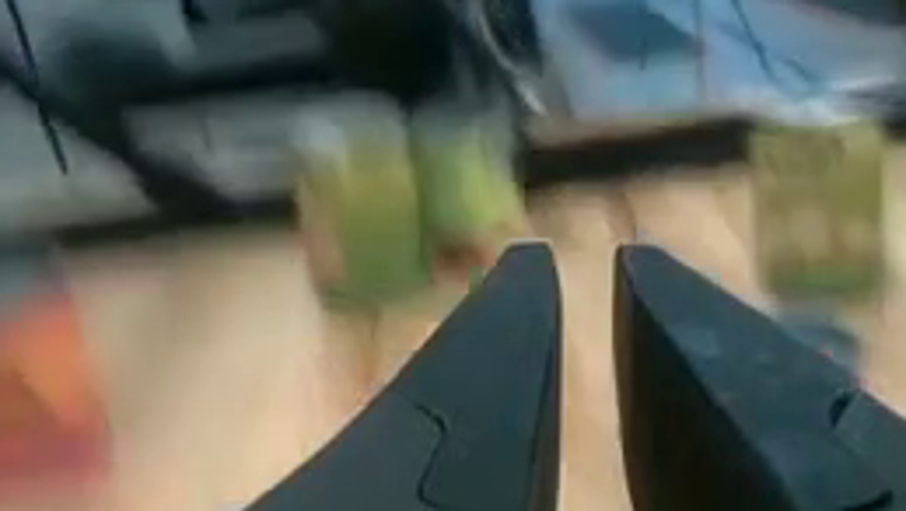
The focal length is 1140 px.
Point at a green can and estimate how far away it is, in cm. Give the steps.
Pixel: (820, 148)
Edge pixels: (753, 206), (883, 206)
Span in pixels = 883 - 753 = 130 px
Actual span ≈ 6.3 cm
Distance = focal length × actual span / span in pixels = 1140 × 6.3 / 130 = 55.2 cm
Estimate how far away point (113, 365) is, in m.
0.597
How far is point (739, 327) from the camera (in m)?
0.086
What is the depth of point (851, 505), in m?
0.061
